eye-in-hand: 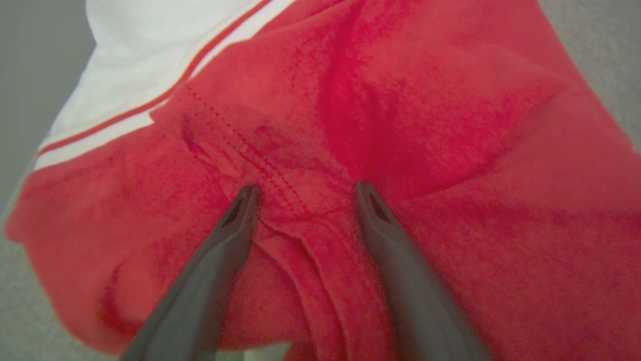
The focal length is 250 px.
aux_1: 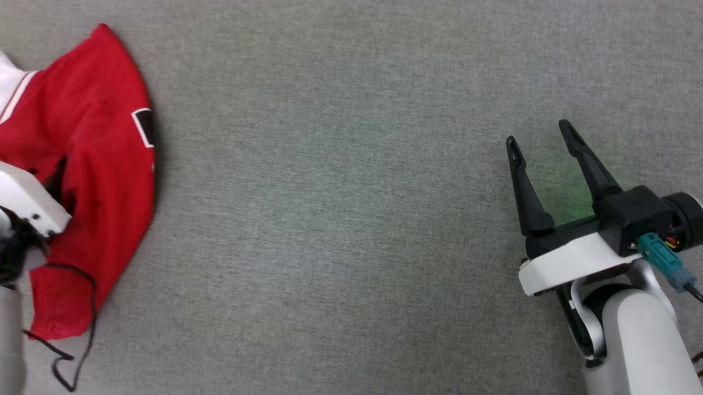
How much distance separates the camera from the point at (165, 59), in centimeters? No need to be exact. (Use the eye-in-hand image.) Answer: 13
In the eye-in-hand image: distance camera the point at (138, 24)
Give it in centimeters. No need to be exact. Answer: 13
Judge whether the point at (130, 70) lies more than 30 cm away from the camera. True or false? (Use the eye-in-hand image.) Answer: False
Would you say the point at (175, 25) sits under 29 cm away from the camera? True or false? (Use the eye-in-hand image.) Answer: True
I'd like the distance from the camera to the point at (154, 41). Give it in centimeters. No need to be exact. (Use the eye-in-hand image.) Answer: 13
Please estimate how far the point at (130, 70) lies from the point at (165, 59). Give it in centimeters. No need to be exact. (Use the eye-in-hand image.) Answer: 2
